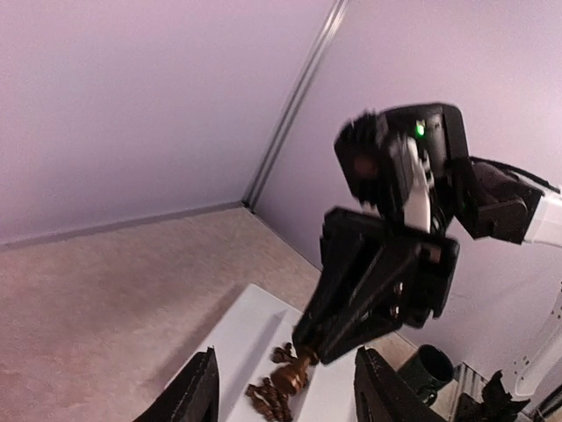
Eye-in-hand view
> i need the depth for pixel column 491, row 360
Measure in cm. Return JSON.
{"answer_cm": 57.4}
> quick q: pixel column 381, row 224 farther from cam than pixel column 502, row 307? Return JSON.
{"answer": false}
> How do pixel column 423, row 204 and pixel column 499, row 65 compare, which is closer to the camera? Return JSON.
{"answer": "pixel column 423, row 204"}
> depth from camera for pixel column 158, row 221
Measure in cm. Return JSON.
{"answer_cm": 63.9}
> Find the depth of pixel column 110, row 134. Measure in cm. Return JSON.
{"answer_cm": 46.1}
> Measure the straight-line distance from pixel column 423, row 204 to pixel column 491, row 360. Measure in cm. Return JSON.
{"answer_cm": 68.1}
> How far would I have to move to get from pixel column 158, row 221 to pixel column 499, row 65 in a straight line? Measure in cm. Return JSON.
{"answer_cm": 80.7}
